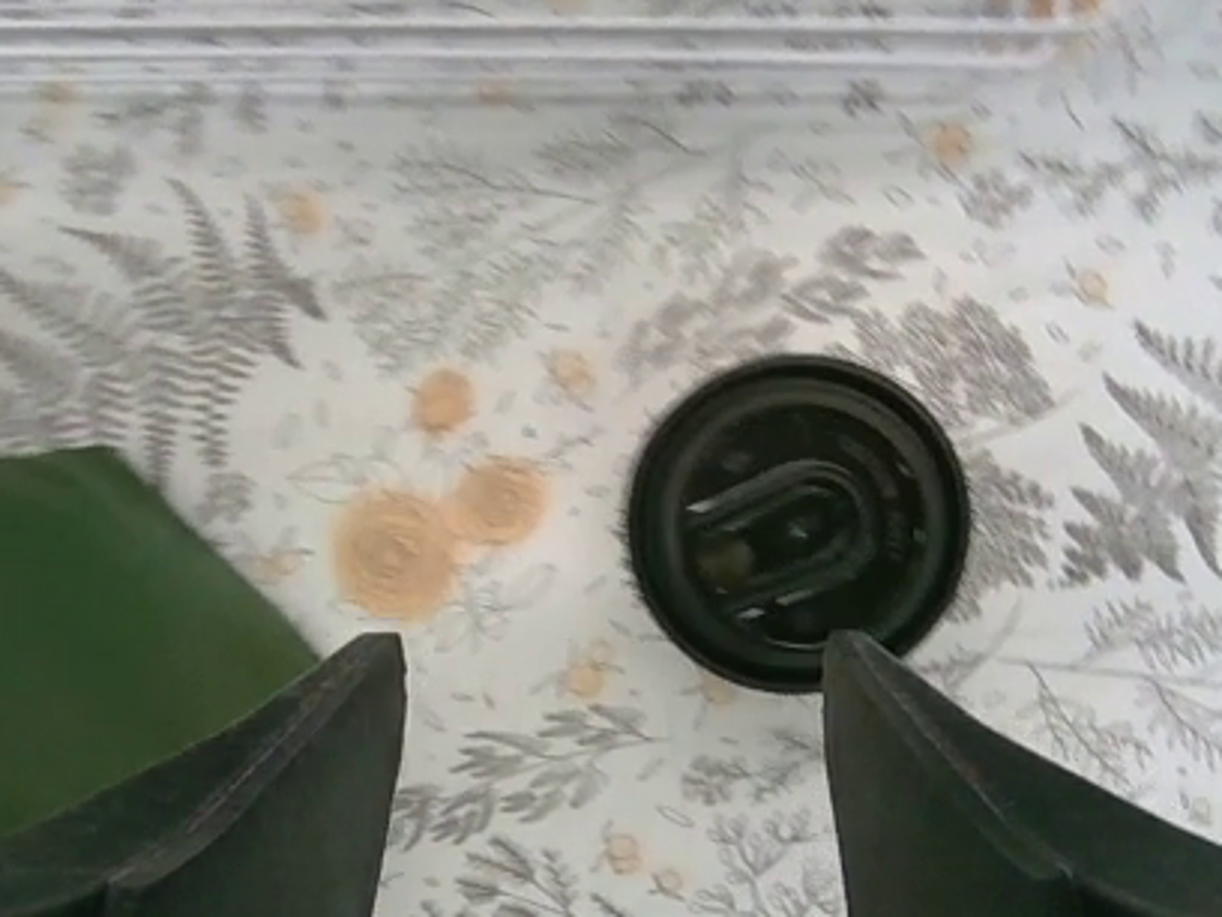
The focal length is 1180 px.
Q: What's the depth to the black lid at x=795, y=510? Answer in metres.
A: Approx. 0.295m.
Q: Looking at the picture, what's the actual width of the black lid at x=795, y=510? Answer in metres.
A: Approx. 0.085m.
